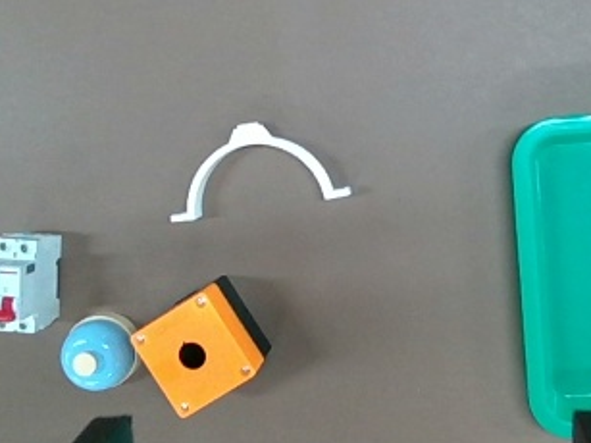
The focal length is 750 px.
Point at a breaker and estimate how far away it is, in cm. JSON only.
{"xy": [16, 286], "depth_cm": 57.8}
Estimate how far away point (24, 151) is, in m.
0.64
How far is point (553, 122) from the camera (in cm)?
59.5
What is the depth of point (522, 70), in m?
0.61
